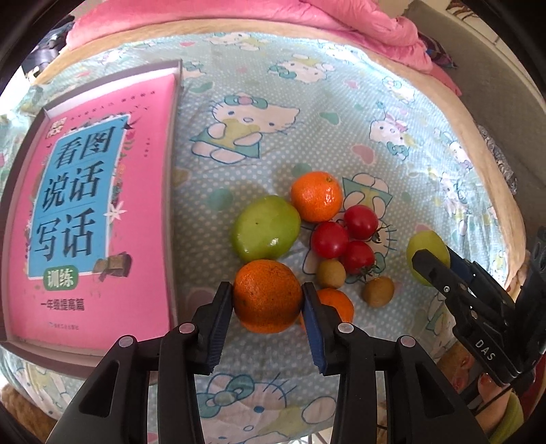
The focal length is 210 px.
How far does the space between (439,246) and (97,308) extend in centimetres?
26.6

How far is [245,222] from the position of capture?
13.2 cm

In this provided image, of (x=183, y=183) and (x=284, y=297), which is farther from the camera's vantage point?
(x=183, y=183)

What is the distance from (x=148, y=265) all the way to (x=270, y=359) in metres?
0.108

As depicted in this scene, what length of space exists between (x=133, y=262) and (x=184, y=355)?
0.095 m

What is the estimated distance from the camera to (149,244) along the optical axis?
0.435 ft

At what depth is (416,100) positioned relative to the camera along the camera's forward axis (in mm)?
331

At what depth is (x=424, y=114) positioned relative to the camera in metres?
0.321

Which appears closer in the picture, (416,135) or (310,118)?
(310,118)

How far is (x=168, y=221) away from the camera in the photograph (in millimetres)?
141

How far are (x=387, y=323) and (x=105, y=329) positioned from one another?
225 millimetres

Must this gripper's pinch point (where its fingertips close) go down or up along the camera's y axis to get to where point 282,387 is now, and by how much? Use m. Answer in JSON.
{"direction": "down", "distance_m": 0.077}

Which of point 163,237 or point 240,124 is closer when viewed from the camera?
point 163,237

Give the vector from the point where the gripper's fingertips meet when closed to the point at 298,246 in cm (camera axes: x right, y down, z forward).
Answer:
(2.3, -2.5, 3.5)

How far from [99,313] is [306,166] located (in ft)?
0.707

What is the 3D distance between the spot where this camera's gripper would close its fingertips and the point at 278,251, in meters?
0.025

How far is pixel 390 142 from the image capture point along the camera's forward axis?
9.31 inches

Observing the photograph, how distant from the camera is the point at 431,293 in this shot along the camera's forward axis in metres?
0.165

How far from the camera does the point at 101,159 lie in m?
0.141

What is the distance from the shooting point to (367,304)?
0.158 metres

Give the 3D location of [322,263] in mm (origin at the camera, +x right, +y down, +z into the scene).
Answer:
(41, 22, 156)

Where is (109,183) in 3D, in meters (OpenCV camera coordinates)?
(-0.135, -0.043, 0.137)

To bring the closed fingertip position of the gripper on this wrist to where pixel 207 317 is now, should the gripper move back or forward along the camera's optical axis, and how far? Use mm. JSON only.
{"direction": "back", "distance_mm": 48}

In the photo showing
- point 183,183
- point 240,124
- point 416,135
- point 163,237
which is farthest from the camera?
point 416,135

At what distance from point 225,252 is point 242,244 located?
2.5cm

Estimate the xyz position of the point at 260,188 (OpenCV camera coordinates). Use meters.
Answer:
(-0.007, -0.038, 0.173)

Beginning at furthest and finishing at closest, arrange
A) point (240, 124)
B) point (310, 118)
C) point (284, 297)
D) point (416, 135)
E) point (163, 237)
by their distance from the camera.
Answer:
point (416, 135)
point (310, 118)
point (240, 124)
point (163, 237)
point (284, 297)
